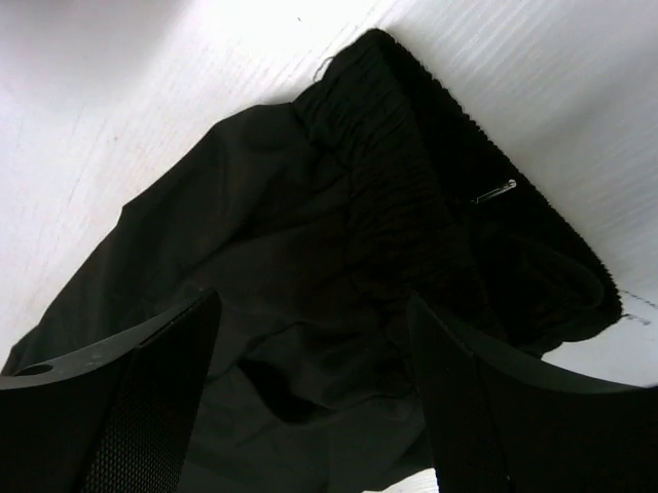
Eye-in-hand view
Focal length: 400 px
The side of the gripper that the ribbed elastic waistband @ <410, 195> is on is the right.
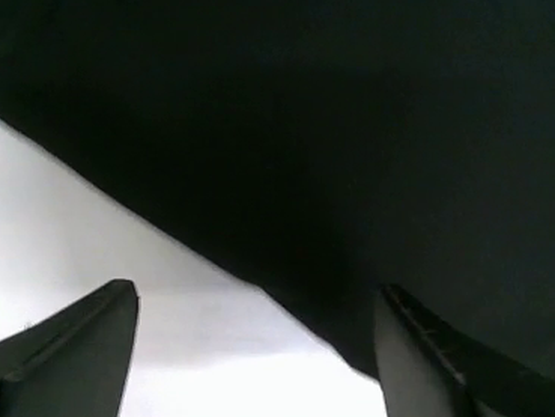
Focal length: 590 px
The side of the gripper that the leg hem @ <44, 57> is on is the left.
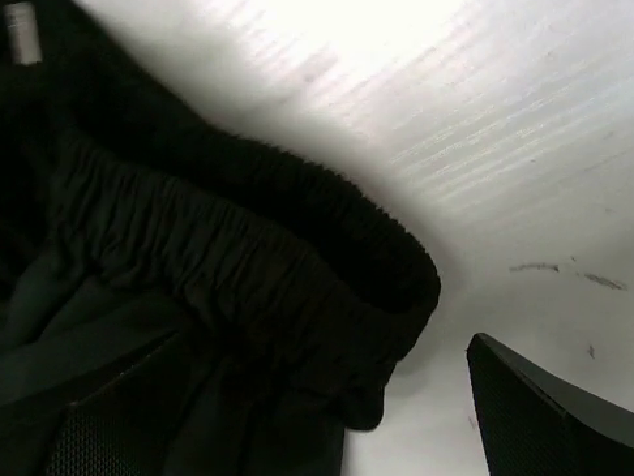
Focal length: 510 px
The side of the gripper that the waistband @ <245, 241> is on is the left.
